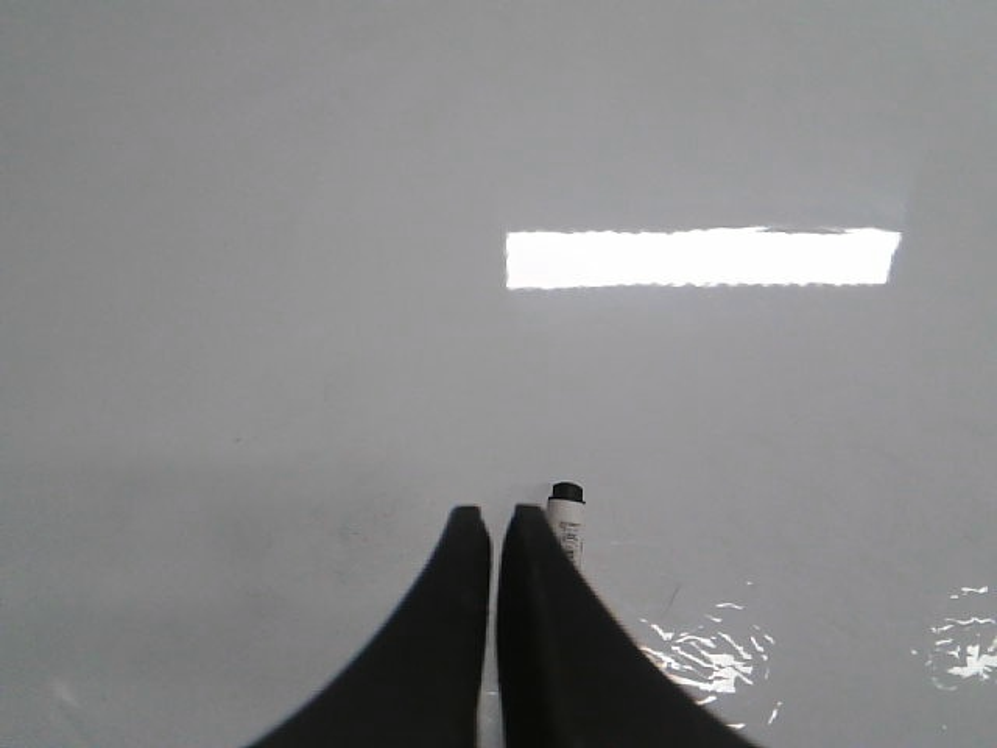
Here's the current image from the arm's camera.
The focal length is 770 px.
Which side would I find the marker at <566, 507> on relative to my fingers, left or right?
Right
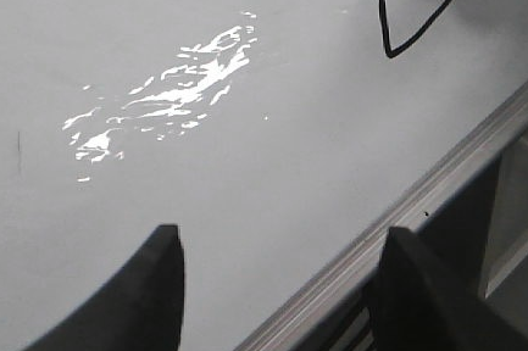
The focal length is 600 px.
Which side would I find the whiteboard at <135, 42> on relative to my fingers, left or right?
Left
